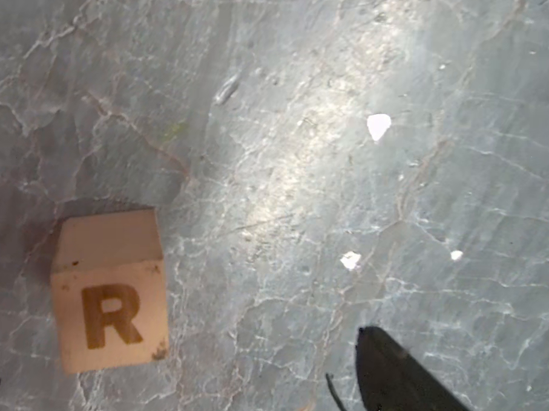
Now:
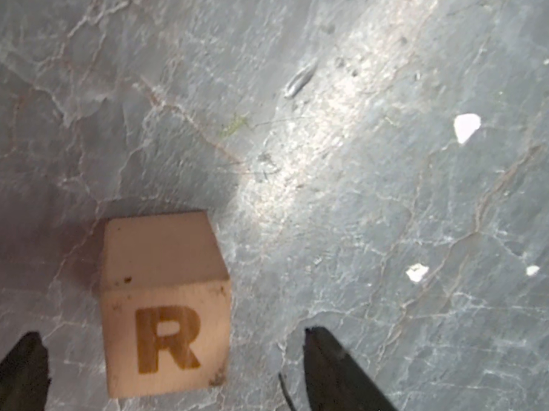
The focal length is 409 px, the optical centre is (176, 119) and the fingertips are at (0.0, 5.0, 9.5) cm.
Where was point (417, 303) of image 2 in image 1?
[354, 289]
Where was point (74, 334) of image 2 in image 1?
[39, 328]
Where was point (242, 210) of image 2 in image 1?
[186, 206]
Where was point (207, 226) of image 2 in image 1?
[151, 219]
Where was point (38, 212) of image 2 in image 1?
[2, 214]
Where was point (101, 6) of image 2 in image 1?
[52, 31]
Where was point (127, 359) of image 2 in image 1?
[76, 335]
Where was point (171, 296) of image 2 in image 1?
[112, 275]
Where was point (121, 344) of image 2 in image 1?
[71, 321]
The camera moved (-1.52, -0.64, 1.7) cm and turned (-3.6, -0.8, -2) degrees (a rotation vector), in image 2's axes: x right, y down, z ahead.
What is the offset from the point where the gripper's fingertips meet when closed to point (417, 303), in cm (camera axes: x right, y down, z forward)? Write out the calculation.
Same point in image 1: (354, 289)
Lens distortion: small
Without the rotation = (354, 289) rotated by (3.6, 0.8, 2) degrees = (351, 267)
Shift in x = 351 - 417 = -66 px
Pixels from centre = 351 - 176 = 175 px
Depth = (focal length * move right - pixels from centre * move ahead) / shift = (409 * (-1.52) - 175 * 1.7) / (-66) = (-621.68 - 297.5) / (-66) = -919.18 / (-66) = 13.9 cm
Right of the camera ~ 8.2 cm
Down from the camera ~ 5.9 cm
Offset = (right, down, depth) - fingertips = (8.2, 5.9, 13.9) - (0.0, 5.0, 9.5) = (8.2, 0.9, 4.4) cm
Between the fingers? no
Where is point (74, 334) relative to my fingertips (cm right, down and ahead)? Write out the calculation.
Same point in image 1: (39, 328)
Lens distortion: small
Without the rotation = (39, 328) rotated by (3.6, 0.8, 2) degrees = (43, 291)
Shift in y = 291 - 334 = -43 px
Pixels from centre = 291 - 119 = 172 px
Depth = (focal length * move down - pixels from centre * move ahead) / shift = (409 * (-0.64) - 172 * 1.7) / (-43) = (-261.76 - 292.4) / (-43) = -554.16 / (-43) = 12.9 cm
Right of the camera ~ -3.2 cm
Down from the camera ~ 6.4 cm
Offset = (right, down, depth) - fingertips = (-3.2, 6.4, 12.9) - (0.0, 5.0, 9.5) = (-3.2, 1.4, 3.4) cm
Between the fingers? no
